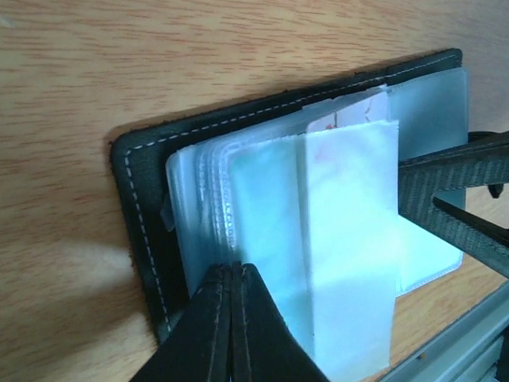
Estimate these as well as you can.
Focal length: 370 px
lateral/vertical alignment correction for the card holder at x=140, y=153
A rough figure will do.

left 2 centimetres, then up 4 centimetres

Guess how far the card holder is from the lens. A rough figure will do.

8 centimetres

